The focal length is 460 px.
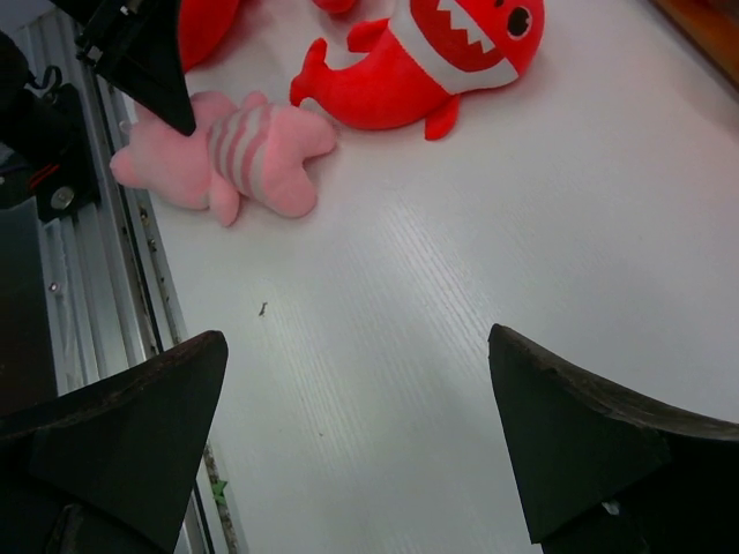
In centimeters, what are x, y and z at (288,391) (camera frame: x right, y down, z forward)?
(-6.4, 8.6, 35.1)

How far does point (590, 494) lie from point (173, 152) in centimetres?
41.2

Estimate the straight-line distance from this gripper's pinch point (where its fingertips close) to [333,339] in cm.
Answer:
21.1

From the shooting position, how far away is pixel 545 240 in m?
0.34

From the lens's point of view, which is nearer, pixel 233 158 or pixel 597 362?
pixel 597 362

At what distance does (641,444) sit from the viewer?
0.07 metres

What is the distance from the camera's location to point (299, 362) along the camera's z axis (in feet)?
1.17

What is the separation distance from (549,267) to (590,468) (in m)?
0.27

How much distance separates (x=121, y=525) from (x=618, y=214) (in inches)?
13.93

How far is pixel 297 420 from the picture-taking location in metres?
0.34

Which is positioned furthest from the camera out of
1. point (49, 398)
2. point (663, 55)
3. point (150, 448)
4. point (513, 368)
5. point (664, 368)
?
point (49, 398)

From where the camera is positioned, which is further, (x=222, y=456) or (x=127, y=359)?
(x=127, y=359)

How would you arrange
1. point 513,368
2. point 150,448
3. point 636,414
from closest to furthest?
point 636,414, point 150,448, point 513,368

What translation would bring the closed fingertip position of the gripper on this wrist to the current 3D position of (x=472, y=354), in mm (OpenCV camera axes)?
(77, 34, 176)

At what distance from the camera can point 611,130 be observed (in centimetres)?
36.3

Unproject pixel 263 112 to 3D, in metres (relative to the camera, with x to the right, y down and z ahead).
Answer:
(-0.091, -0.141, 0.381)

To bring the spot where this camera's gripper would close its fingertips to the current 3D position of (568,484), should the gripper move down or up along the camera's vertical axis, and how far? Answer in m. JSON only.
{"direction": "down", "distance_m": 0.021}

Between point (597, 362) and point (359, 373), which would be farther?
point (359, 373)

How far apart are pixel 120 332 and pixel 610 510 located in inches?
17.02

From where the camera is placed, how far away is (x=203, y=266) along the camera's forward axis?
0.42 meters

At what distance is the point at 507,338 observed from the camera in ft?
0.43

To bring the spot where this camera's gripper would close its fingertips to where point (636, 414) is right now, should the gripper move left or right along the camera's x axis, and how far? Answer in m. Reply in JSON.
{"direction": "right", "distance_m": 0.050}

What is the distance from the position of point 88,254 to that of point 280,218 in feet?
0.69

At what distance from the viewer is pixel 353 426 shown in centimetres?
32.8

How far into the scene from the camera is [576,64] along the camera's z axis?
0.40 metres

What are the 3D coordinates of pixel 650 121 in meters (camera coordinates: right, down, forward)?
(0.221, -0.126, 0.358)

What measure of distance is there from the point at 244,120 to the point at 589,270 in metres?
0.30
